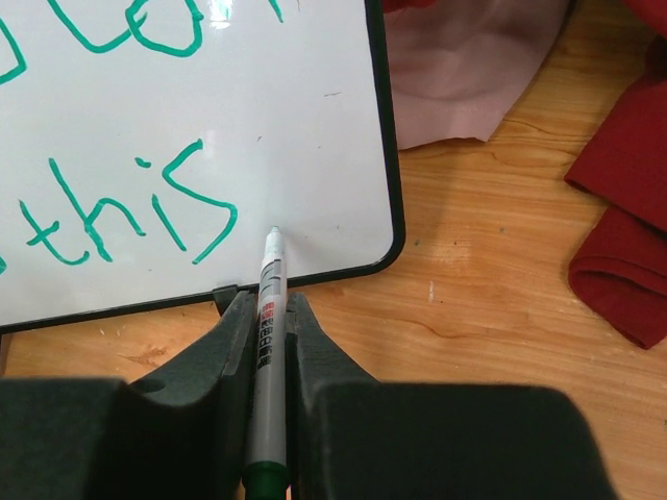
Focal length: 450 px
[request] Of point (x=54, y=160) and point (x=243, y=305), is the latter farther from the camera? Reply YES or NO.
[reply] NO
[request] Please report the distance between the lens and point (x=579, y=172).
[reply] roughly 243 mm
[request] Checking: how far is point (x=562, y=302) from my camera right now?
[reply] roughly 233 mm
[request] Guess how far point (x=126, y=39) is from the lens.
[reply] roughly 162 mm
[request] What distance is point (x=617, y=452) from the camera at?
[reply] roughly 206 mm
[request] Next, the distance between point (x=54, y=160) and point (x=243, y=305).
[reply] roughly 124 mm
[request] What's the depth to point (x=181, y=161)?
[reply] roughly 189 mm
